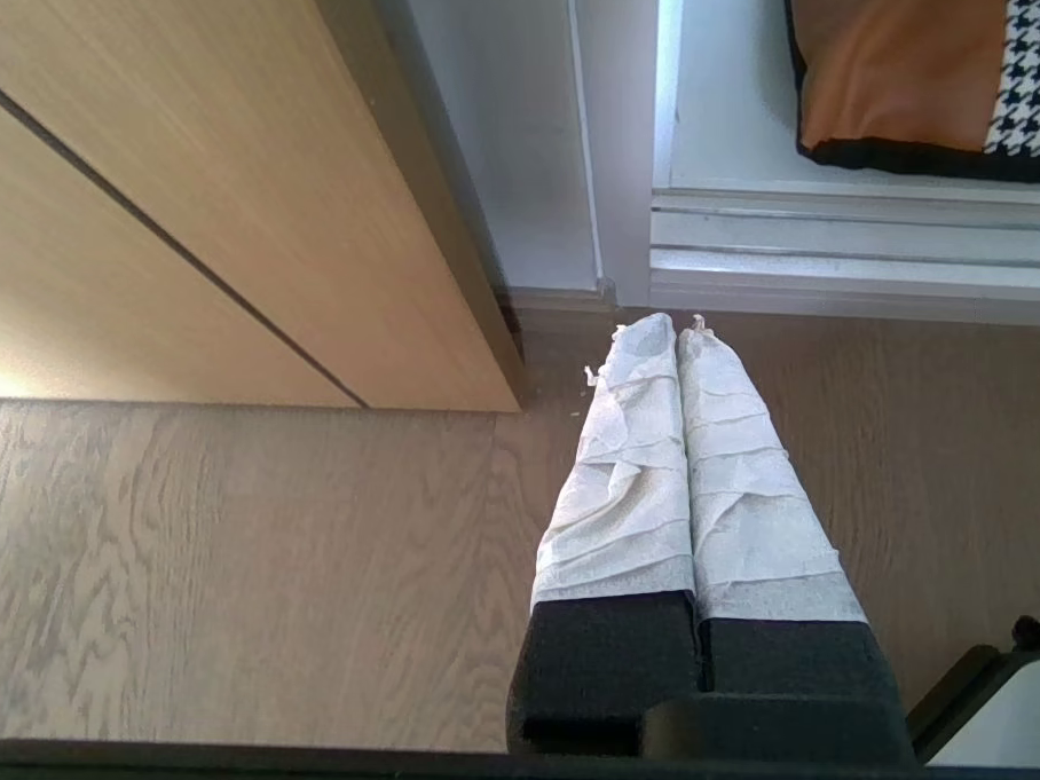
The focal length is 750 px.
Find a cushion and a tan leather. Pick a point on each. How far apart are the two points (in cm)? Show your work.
Cushion: pixel (1016, 68), depth ≈ 64.9 cm
Tan leather: pixel (899, 14), depth ≈ 65.3 cm
Gap across the image ≈ 11.2 cm
Depth gap = 65.3 − 64.9 = 0.4 cm
Distance = √(gap across the image² + depth gap²) = √(11.2² + 0.4²) = 11.2 cm
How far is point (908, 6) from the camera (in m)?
0.652
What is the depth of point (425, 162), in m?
0.392
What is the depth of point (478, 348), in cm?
57.4
